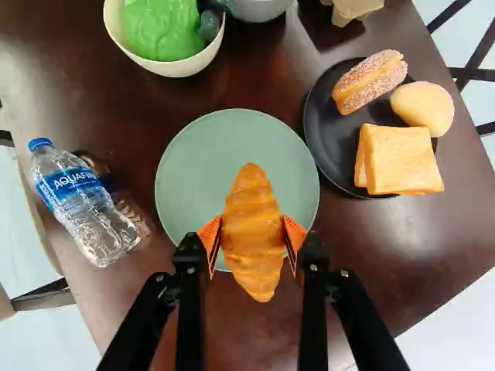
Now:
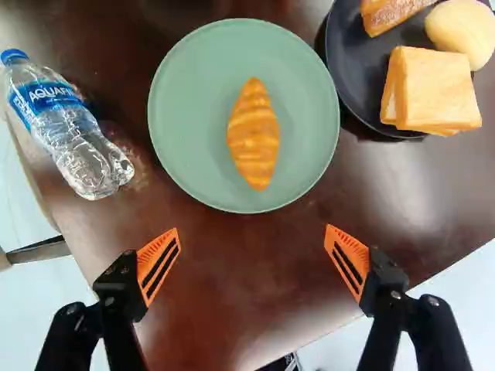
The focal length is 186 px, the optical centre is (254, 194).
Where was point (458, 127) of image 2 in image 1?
[423, 191]
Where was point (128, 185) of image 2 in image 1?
[134, 248]
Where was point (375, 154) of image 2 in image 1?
[353, 212]
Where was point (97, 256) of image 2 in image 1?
[103, 315]
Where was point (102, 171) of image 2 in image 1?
[114, 243]
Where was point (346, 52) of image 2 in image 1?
[321, 127]
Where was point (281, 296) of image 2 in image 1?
[274, 349]
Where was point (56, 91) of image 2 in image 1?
[78, 177]
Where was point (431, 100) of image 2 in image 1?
[396, 170]
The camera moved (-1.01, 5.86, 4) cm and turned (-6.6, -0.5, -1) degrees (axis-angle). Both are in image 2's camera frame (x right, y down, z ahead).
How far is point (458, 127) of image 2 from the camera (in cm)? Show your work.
Same point in image 1: (423, 191)
Lens distortion: too large to triangulate
Depth ≈ 24.3 cm
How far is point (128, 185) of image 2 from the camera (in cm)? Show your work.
Same point in image 1: (134, 248)
Lens distortion: small
Corrected for the turn = (134, 248) rotated by (6.6, 0.5, 1) degrees = (139, 223)
Parallax in y = 223 − 185 = 38 px
Pixels from centre = 223 − 194 = 29 px
Depth = (focal length × move down − pixels from centre × move ahead) ÷ parallax = (186 × 5.86 − 29 × 4) ÷ 38 = (1089.96 − 116) ÷ 38 = 973.96 ÷ 38 = 25.6 cm
